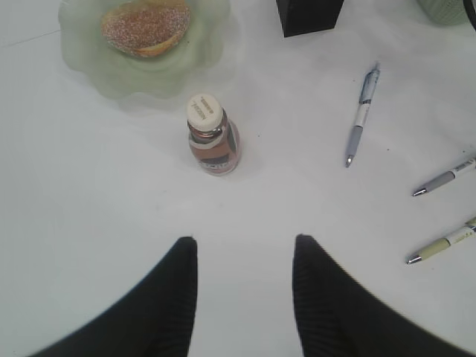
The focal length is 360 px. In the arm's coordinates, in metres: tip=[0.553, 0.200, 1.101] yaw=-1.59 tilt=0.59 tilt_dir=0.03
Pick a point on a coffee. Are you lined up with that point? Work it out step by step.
Coffee: at (212, 134)
Going straight down, the gripper lands at: (249, 253)
Offset right in the image: about -0.034 m
Offset up in the image: about 0.109 m
Image right, in the arm's axes = (cos(yaw), sin(yaw)) = (cos(-1.59), sin(-1.59)) = (-0.019, -1.000)
Image up, in the arm's axes = (-sin(yaw), cos(yaw)) = (1.000, -0.019)
Move = offset right * image right + offset up * image up = -0.034 * (-0.019, -1.000) + 0.109 * (1.000, -0.019) = (0.110, 0.032) m
New position = tip + move = (0.553, 0.200) + (0.110, 0.032) = (0.663, 0.232) m
Distance to move = sqrt(0.110^2 + 0.032^2) = 0.115 m
Lined up (within 0.02 m)? 0.115 >= 0.02, so no
